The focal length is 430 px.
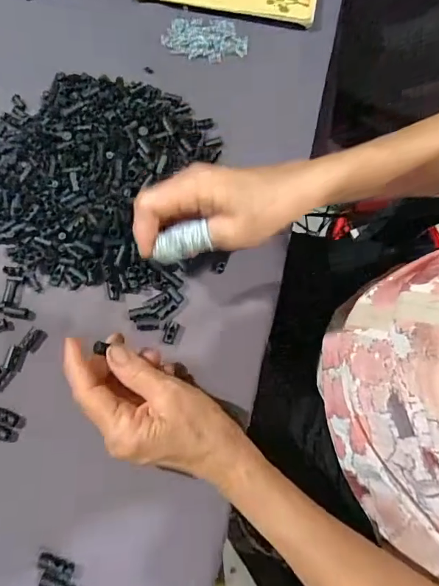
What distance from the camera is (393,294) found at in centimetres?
37.3

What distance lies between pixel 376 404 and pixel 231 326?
0.127m

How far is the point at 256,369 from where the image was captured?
1.171 feet

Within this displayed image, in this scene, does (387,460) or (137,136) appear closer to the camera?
(387,460)

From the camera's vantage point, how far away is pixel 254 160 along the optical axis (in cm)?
58.9

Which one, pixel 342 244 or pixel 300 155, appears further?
pixel 300 155

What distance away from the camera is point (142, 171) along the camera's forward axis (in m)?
0.381

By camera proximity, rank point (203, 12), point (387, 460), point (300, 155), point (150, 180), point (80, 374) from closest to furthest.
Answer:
1. point (80, 374)
2. point (387, 460)
3. point (150, 180)
4. point (203, 12)
5. point (300, 155)

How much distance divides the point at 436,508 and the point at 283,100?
45.9 centimetres

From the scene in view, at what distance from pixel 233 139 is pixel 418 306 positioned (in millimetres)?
351

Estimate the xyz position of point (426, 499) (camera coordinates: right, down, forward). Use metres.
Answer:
(0.139, 0.138, 0.312)

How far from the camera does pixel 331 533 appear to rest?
294 mm

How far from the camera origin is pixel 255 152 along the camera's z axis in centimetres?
58.2

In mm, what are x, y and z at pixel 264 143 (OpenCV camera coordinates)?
(60, -207, 576)

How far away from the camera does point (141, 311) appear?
357mm

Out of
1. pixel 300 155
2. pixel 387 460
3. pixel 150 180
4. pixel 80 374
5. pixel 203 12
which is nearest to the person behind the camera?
pixel 80 374

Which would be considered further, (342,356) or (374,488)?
(342,356)

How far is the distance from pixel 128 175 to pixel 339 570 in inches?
12.99

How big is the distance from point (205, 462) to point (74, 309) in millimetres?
162

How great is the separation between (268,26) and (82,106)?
24.0 cm

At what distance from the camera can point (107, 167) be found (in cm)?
38.2

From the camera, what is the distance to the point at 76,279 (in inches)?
14.15

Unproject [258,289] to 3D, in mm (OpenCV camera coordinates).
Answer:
(33, -5, 375)
